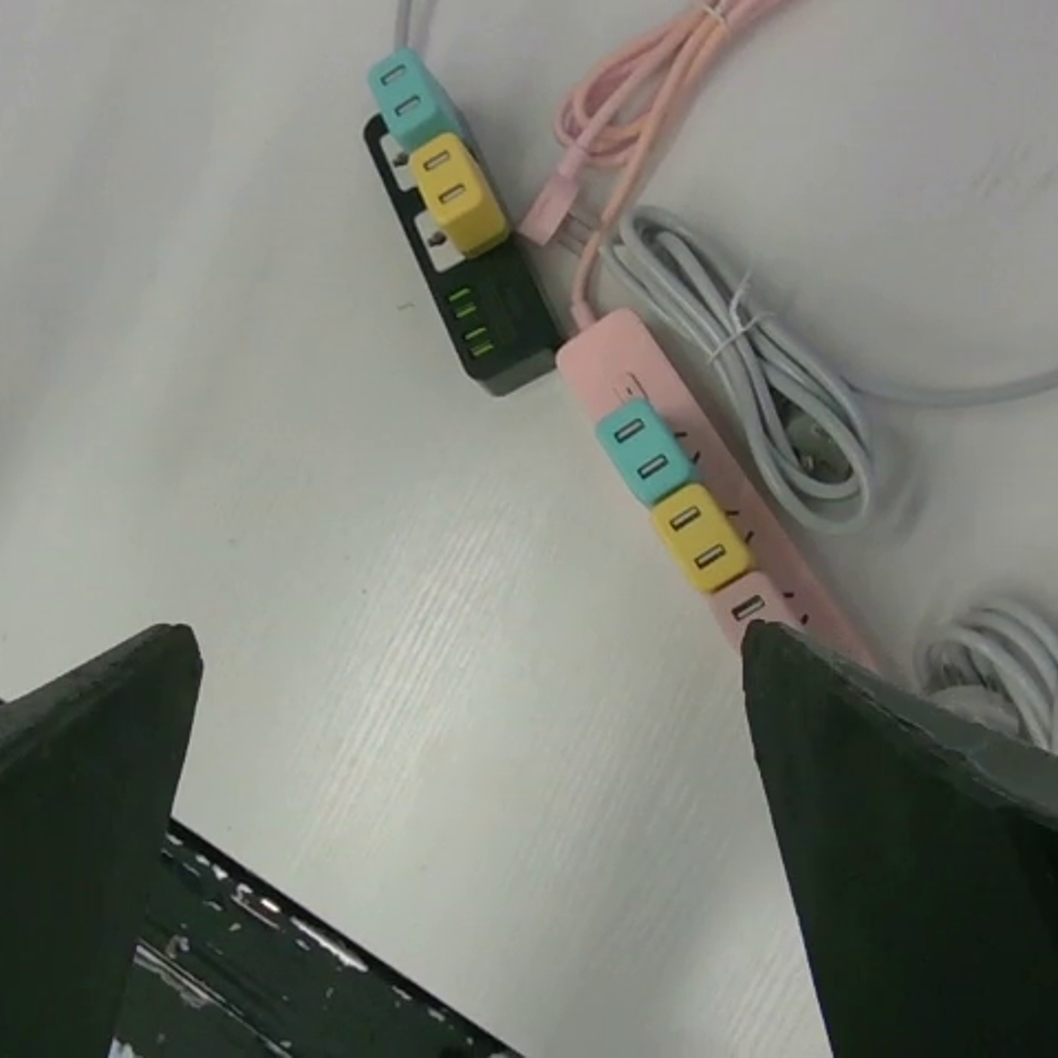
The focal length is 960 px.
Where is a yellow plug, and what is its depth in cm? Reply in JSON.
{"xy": [455, 188], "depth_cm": 42.2}
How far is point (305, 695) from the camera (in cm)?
50.5
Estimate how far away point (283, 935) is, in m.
0.494
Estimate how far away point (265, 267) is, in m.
0.540
